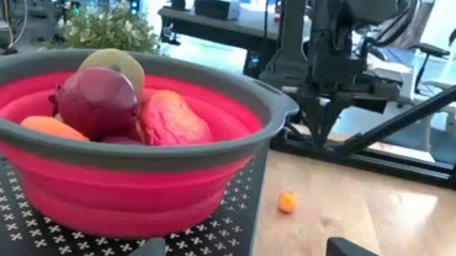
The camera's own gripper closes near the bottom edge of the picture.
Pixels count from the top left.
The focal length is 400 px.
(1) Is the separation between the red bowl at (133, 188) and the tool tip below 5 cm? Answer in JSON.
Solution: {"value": false}
